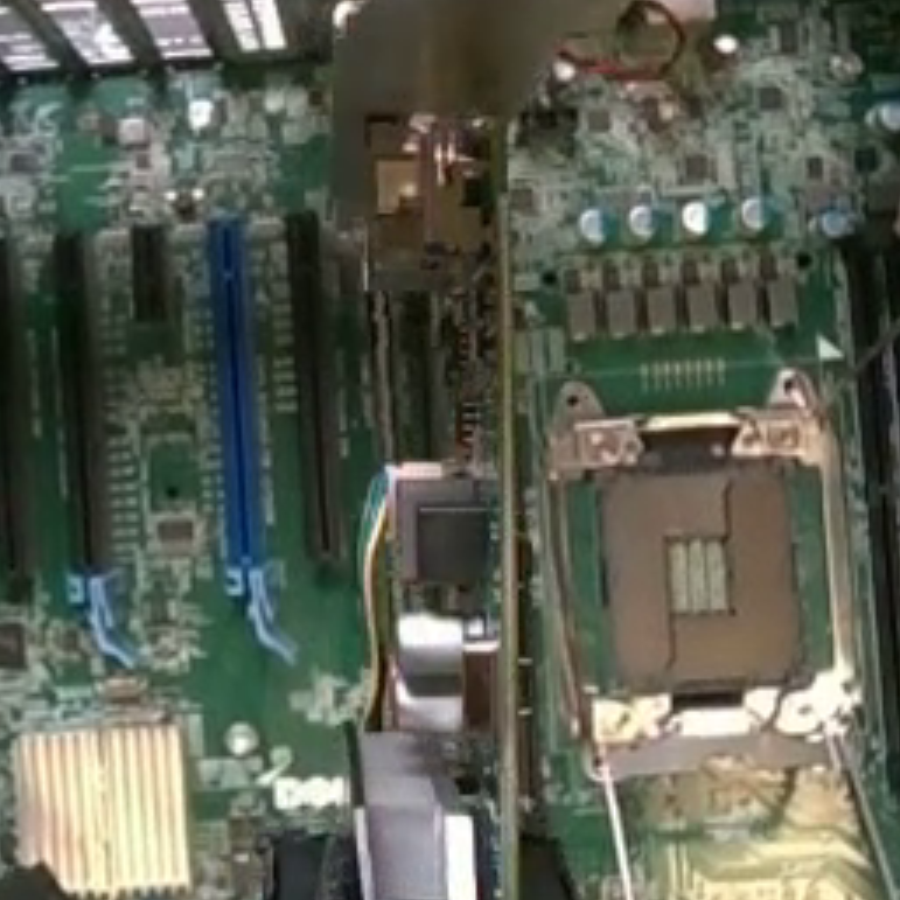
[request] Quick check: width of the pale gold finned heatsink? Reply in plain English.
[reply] The true width of the pale gold finned heatsink is 0.044 m.
